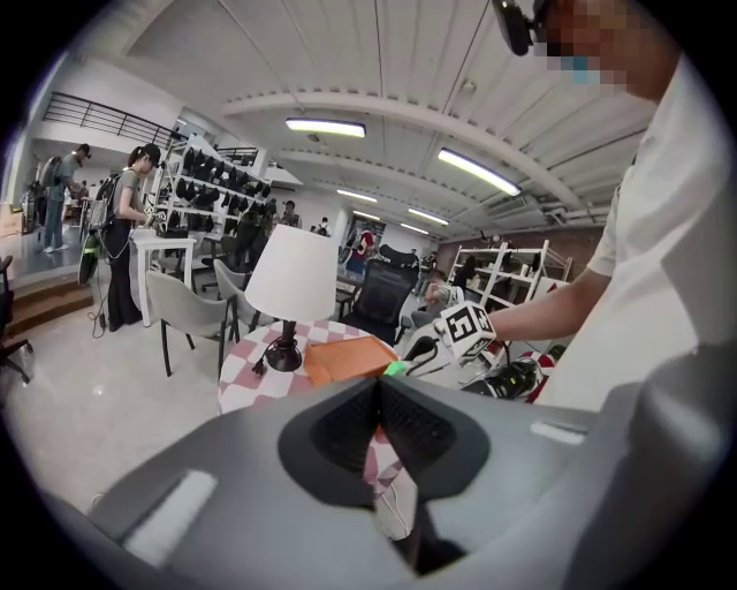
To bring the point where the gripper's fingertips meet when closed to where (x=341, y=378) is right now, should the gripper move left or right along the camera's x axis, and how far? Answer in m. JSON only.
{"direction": "left", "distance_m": 0.078}

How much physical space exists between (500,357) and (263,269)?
2889 millimetres

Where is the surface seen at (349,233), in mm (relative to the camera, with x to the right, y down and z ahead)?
(-707, -1968, 5457)

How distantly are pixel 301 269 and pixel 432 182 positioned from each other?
406.3 cm

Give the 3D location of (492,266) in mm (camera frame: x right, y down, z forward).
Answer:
(2344, -522, 2952)

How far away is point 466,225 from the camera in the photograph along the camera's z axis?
4.540 m

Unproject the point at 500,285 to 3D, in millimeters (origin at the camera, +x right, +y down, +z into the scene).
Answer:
(2294, -150, 2675)

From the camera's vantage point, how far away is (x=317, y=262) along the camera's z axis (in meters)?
0.352

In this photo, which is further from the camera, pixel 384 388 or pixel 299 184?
pixel 299 184

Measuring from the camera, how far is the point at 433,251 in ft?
17.059

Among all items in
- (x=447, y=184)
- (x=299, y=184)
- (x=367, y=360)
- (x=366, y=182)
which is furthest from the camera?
(x=299, y=184)

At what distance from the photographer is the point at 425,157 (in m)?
2.456

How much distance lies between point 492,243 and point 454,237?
1804 millimetres

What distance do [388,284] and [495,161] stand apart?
7.960 feet

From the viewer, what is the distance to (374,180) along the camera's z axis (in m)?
3.861

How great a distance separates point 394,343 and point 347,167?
12.278 ft

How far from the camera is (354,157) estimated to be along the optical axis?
10.113 feet

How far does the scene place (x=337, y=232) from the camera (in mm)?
5154

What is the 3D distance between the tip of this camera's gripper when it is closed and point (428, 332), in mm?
271

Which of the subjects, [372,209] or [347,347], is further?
[372,209]

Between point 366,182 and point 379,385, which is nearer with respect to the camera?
point 379,385

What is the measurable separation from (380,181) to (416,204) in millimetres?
1350

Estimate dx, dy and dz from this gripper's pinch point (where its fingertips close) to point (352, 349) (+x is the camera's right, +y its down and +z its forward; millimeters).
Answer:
(-63, 116, 399)

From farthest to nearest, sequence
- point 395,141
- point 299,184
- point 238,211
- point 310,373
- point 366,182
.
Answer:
point 299,184 → point 366,182 → point 238,211 → point 395,141 → point 310,373

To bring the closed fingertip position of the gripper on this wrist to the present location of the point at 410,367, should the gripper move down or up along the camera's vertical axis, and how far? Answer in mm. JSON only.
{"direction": "down", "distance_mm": 105}

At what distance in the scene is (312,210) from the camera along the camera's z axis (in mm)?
5075

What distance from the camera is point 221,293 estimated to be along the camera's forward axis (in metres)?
0.908
